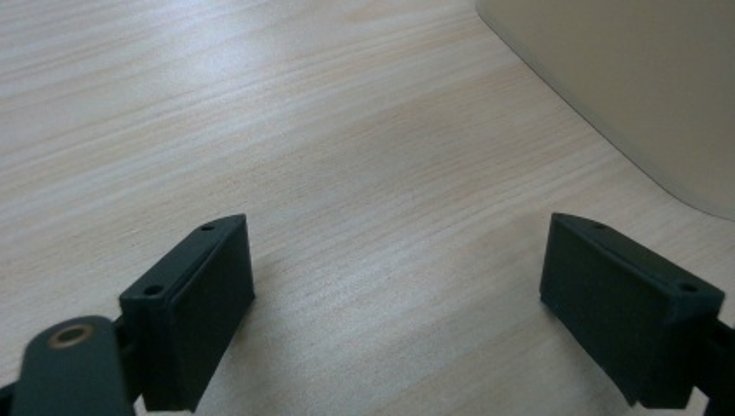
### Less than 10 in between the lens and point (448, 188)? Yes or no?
yes

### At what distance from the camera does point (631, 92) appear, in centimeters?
14.1 cm

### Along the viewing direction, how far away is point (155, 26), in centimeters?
15.8 cm

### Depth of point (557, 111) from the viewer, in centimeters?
13.6 cm

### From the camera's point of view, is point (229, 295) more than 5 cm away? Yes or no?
yes

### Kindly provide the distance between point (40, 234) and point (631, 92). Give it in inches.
8.1 in

